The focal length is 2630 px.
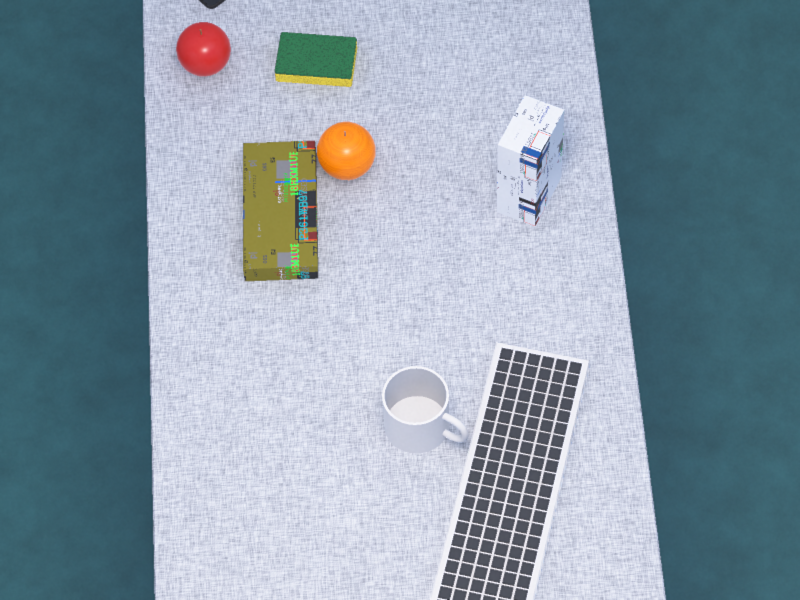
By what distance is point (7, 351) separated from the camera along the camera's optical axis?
452.9 cm

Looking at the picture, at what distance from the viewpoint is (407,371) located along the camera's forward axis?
3469mm

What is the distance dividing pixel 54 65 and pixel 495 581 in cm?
182.8

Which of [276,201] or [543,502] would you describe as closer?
[543,502]

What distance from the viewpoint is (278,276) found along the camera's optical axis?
362.5cm

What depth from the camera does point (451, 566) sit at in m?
3.387

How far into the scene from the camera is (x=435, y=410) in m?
3.519

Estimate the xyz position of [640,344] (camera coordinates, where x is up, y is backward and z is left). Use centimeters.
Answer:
(-7.6, -450.3, -41.2)

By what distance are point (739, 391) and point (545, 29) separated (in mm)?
898

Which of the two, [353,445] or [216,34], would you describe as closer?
[353,445]

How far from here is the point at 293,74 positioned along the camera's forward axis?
3784 mm

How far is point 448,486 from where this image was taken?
3465 millimetres

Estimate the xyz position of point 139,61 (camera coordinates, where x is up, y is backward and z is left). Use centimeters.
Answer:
(43.9, -483.7, 48.0)

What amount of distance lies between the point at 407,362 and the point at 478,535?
0.932 feet

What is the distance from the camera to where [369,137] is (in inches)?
144.82

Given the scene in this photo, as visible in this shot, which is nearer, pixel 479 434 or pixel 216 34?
pixel 479 434

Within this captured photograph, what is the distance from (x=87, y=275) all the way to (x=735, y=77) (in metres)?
1.227
